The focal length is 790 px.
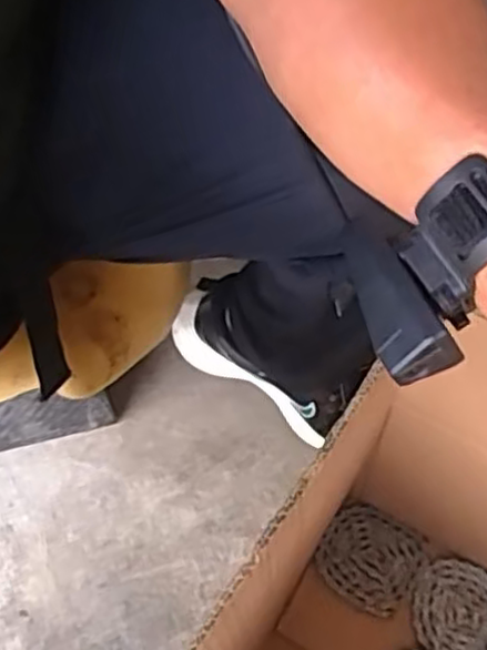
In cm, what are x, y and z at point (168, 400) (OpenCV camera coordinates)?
(-8.2, 8.2, 84.9)

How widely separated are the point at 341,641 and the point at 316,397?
8.71 inches

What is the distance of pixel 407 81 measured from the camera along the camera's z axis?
0.296m

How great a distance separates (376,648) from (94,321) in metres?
0.387

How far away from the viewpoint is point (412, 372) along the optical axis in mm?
317

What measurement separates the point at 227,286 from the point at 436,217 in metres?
0.438

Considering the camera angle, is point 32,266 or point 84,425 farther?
point 84,425

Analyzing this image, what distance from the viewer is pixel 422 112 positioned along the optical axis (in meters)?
0.295

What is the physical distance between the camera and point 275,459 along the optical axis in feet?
2.677

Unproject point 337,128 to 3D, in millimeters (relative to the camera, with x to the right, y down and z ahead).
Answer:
(38, -80, 320)

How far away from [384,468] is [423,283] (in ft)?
1.525

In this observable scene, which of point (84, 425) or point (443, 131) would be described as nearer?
point (443, 131)

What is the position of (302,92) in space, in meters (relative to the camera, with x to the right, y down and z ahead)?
(0.024, -0.097, 0.326)

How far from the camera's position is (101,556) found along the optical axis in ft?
2.533

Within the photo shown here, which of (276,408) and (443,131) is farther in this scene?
(276,408)

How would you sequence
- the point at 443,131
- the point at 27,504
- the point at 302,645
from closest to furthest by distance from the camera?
the point at 443,131, the point at 302,645, the point at 27,504

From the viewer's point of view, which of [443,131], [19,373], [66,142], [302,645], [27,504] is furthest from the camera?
[27,504]

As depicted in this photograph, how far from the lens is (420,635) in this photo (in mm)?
711

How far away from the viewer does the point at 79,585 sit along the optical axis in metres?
0.759

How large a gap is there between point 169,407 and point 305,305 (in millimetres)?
326

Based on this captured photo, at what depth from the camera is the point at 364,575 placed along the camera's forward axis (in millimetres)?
734

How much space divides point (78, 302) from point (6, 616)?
34.0 cm

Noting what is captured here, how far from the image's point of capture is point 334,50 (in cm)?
31.1
